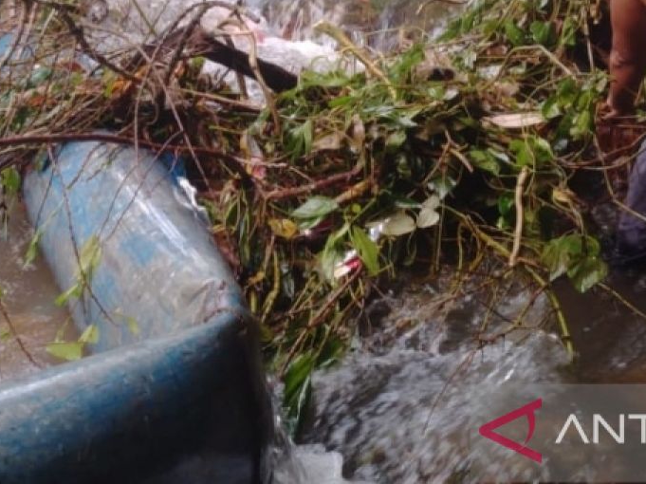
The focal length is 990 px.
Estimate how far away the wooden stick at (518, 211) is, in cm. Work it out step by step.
Endpoints: (523, 167), (513, 266)
Real span ≈ 27.0 cm
Apparent span = sqrt((523 - 513)^2 + (266 - 167)^2) = 100 px
Depth = focal length * real span / apparent span = 990 * 27.0 / 100 = 267.3 cm
